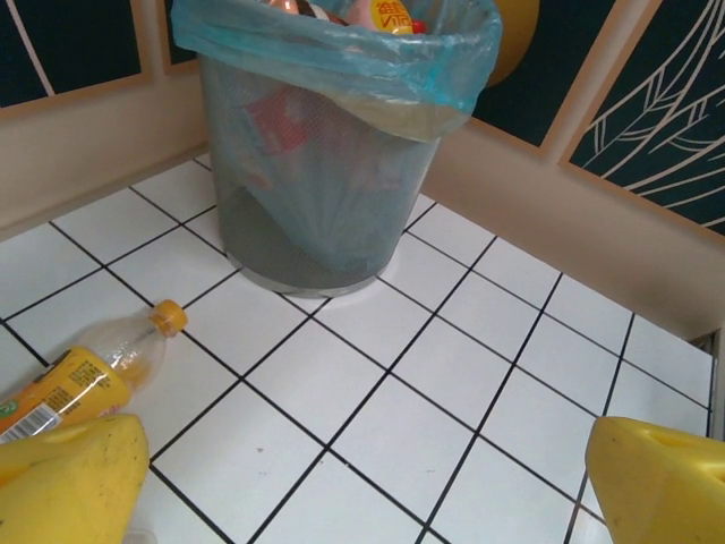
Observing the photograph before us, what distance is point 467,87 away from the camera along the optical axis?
0.338 m

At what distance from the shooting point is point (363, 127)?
1.047ft

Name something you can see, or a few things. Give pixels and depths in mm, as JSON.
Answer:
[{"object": "orange-labelled bottle", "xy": [79, 380], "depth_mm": 321}, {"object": "bin", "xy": [317, 193], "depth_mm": 382}, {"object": "table", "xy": [340, 432], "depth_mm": 392}, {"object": "blue bag", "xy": [374, 68], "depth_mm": 276}]

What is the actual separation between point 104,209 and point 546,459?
547 mm

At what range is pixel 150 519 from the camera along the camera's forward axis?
32.0 cm

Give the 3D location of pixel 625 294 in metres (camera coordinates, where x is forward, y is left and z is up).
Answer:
(0.639, -0.382, -0.028)

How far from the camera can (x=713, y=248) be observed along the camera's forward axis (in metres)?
0.548

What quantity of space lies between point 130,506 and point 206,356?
345 mm

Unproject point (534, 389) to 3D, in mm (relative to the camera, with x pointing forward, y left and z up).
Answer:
(462, -180, -119)

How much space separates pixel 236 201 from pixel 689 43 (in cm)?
49.7

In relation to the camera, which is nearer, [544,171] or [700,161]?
[700,161]

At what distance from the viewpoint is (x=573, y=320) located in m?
0.545

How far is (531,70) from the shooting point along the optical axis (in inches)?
22.22

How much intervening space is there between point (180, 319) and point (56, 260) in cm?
17.8

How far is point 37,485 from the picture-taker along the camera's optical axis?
0.065 meters

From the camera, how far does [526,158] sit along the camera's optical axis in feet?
2.050

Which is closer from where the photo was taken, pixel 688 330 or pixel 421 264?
pixel 421 264

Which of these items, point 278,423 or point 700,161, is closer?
point 278,423
